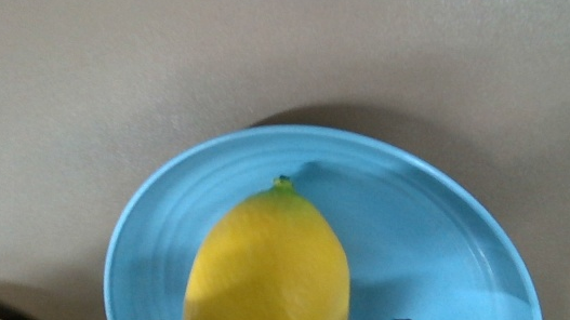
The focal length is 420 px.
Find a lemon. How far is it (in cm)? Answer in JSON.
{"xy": [266, 305], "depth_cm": 14.2}
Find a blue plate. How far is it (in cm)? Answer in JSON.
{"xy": [435, 262], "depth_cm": 17.4}
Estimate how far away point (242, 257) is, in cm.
14.7
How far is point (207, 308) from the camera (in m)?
0.148
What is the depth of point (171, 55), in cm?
18.5
